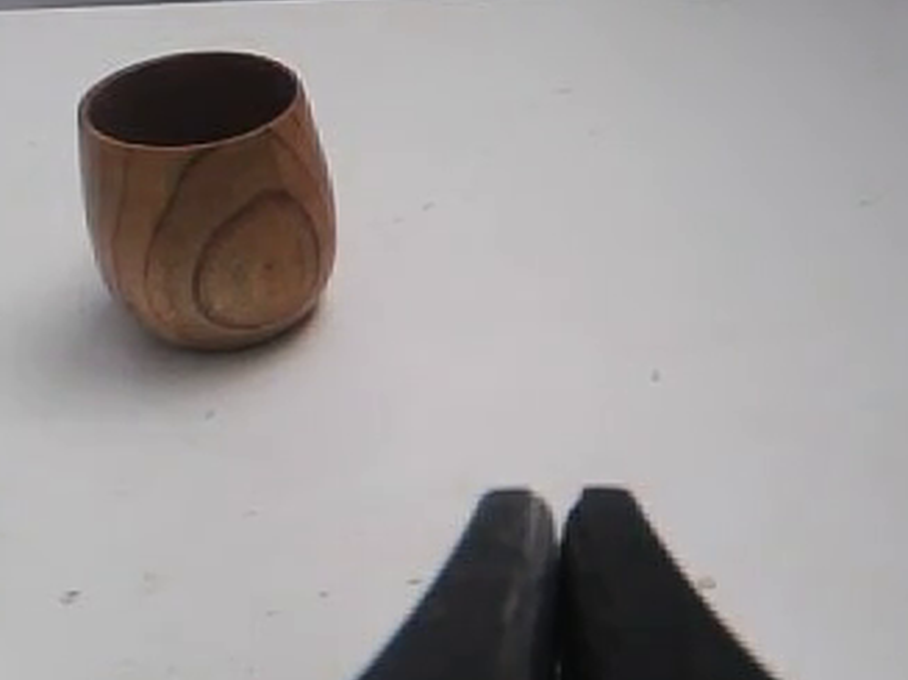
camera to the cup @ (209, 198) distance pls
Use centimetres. About 39.5 cm
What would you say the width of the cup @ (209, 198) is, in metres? About 0.070 m
